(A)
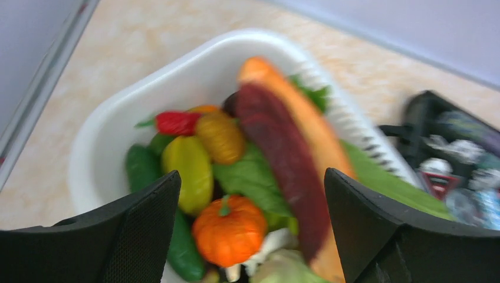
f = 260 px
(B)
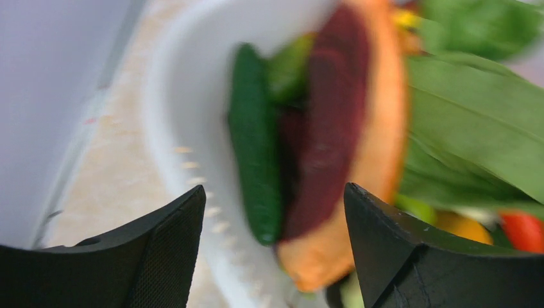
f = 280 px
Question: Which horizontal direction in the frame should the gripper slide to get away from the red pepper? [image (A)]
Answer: right

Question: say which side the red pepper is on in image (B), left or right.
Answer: right

